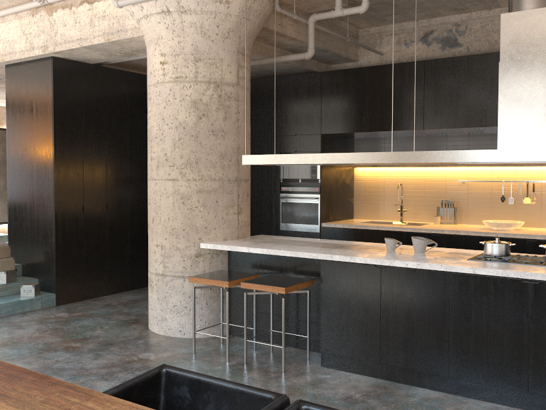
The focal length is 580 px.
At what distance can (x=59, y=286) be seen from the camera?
7.15 m

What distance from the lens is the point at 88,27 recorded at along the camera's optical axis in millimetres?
6363

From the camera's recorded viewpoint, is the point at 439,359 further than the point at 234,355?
No

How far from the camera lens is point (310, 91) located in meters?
7.96

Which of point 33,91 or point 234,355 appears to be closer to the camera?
point 234,355

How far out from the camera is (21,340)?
5641 mm

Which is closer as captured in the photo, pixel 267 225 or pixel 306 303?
pixel 306 303

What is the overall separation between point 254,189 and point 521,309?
5163mm

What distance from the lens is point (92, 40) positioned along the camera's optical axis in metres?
6.33

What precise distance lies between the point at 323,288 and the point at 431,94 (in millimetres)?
3363

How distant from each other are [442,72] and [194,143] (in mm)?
3241

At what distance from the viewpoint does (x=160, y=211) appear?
19.0ft

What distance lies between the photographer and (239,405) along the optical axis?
7.73ft

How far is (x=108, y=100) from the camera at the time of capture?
767 centimetres

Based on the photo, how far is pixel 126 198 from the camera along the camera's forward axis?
26.2ft

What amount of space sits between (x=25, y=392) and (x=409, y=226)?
596 centimetres

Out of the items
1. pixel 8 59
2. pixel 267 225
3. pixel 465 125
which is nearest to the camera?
pixel 465 125

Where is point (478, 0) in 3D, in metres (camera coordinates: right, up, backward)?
(2.57, 2.55, -7.18)

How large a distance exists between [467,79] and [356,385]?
13.2 ft

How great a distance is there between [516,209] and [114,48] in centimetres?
534

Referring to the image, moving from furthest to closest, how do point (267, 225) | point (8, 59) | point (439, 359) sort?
point (267, 225) > point (8, 59) > point (439, 359)

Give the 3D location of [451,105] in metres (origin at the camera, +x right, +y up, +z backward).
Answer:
(2.13, 1.19, -6.87)

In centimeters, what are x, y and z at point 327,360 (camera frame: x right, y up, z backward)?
(45, -129, -482)
